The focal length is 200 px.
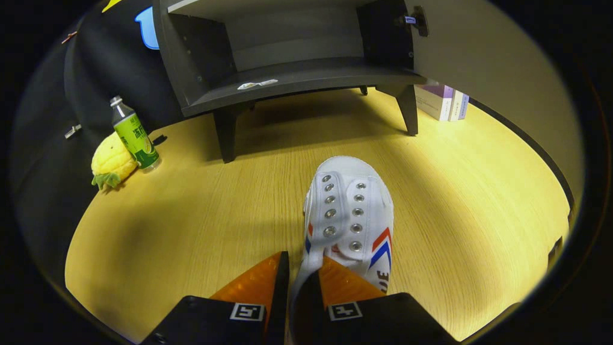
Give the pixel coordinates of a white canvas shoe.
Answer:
[351,212]

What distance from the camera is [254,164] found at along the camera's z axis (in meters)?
0.258

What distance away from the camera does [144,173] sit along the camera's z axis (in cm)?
27.5

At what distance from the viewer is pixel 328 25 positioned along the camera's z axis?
0.305 metres

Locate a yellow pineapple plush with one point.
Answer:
(112, 162)

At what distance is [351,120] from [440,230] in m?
0.244

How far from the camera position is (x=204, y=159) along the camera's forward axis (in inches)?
11.18

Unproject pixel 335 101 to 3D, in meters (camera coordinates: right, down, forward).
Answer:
(0.063, -0.174, 0.395)

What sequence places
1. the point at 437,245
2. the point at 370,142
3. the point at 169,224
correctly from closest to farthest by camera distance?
the point at 437,245 → the point at 169,224 → the point at 370,142

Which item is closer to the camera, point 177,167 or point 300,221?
point 300,221

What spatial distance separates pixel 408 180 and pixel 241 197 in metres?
0.192

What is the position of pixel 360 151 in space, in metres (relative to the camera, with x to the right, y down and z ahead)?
(0.072, -0.032, 0.254)

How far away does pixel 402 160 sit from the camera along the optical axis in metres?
0.233

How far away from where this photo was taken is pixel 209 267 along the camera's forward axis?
0.148 metres

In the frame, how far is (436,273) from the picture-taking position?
0.394 ft

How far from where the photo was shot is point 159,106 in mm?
462

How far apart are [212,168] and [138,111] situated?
504 mm

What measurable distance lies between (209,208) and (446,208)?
262 mm

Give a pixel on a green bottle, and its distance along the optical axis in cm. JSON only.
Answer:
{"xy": [135, 135], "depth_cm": 21.7}

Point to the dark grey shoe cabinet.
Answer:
(293, 76)

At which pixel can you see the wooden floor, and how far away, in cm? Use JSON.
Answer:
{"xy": [197, 218], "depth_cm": 19.4}

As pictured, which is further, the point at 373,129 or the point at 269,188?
the point at 373,129
